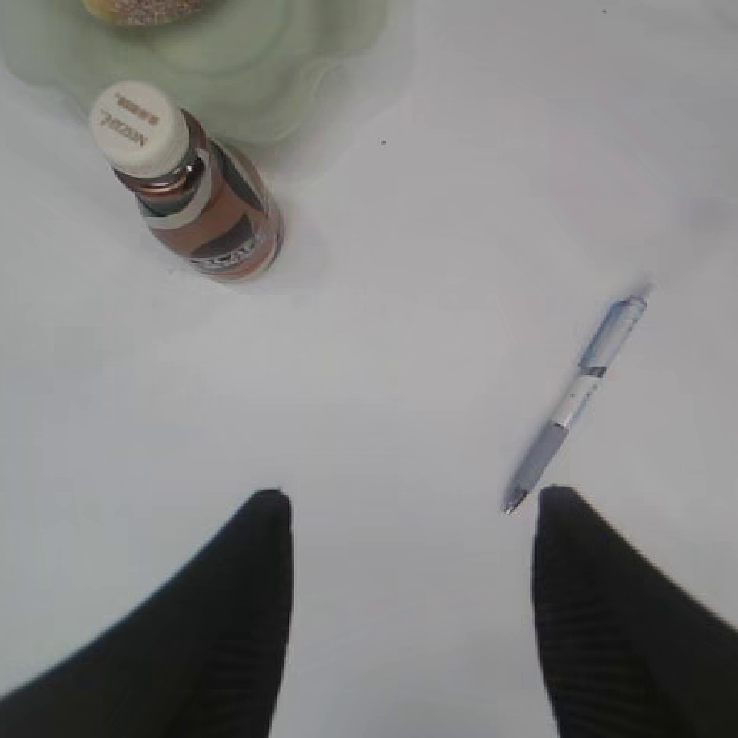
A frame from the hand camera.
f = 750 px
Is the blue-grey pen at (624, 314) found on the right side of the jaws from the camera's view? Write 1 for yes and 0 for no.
1
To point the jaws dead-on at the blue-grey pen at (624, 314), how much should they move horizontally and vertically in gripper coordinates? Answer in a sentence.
To line the gripper up with the blue-grey pen at (624, 314) in its own frame, it should move 0.120 metres to the right and 0.062 metres down.
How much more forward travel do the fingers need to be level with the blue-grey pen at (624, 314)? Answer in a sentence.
Depth-wise, along the approach, the blue-grey pen at (624, 314) lies in front of the fingers by 0.295 metres.
